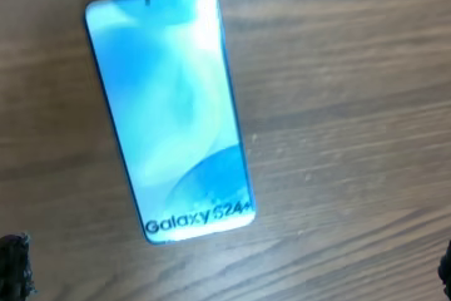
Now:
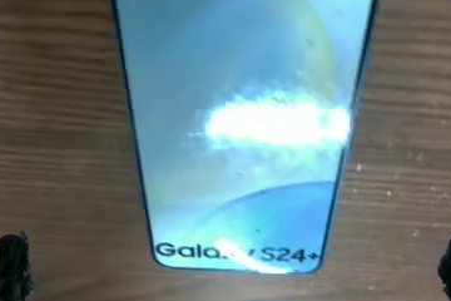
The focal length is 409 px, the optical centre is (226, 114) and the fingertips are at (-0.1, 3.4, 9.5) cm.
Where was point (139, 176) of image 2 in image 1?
[125, 171]
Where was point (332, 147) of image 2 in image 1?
[230, 122]
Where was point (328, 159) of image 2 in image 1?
[231, 129]
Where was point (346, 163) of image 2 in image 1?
[243, 134]
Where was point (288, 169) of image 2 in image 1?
[211, 143]
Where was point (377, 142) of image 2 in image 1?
[258, 118]
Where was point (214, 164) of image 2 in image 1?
[168, 148]
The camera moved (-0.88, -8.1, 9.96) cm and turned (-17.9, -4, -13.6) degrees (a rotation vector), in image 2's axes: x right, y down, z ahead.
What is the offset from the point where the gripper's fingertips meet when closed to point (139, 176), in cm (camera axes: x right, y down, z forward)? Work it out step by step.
Same point in image 1: (125, 171)
Lens distortion: small
Corrected for the turn = (125, 171) rotated by (17.9, 4, 13.6) degrees = (158, 21)
Parallax in y = 21 - 176 = -155 px
Pixels from centre = 21 - 114 = -93 px
Depth = (focal length * move down - pixels from centre * move ahead) / parallax = (409 * (-8.1) - (-93) * 9.96) / (-155) = (-3312.9 - (-926.28)) / (-155) = -2386.62 / (-155) = 15.4 cm
Right of the camera = (x - centre x) * depth / focal length = (139 - 226) * 15.4 / 409 = -3.3 cm
Down from the camera = (y - centre y) * depth / focal length = (176 - 114) * 15.4 / 409 = 2.3 cm
Offset = (right, down, depth) - fingertips = (-3.3, 2.3, 15.4) - (-0.1, 3.4, 9.5) = (-3.2, -1.1, 5.9) cm
Between the fingers? no
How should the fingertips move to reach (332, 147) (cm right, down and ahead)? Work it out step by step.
Same point in image 1: (230, 122)
Lens distortion: small
Corrected for the turn = (230, 122) rotated by (17.9, 4, 13.6) degrees = (273, -4)
Parallax in y = -4 - 147 = -151 px
Pixels from centre = -4 - 114 = -118 px
Depth = (focal length * move down - pixels from centre * move ahead) / parallax = (409 * (-8.1) - (-118) * 9.96) / (-151) = (-3312.9 - (-1175.28)) / (-151) = -2137.62 / (-151) = 14.2 cm
Right of the camera = (x - centre x) * depth / focal length = (332 - 226) * 14.2 / 409 = 3.7 cm
Down from the camera = (y - centre y) * depth / focal length = (147 - 114) * 14.2 / 409 = 1.1 cm
Offset = (right, down, depth) - fingertips = (3.7, 1.1, 14.2) - (-0.1, 3.4, 9.5) = (3.8, -2.3, 4.7) cm
Between the fingers? no
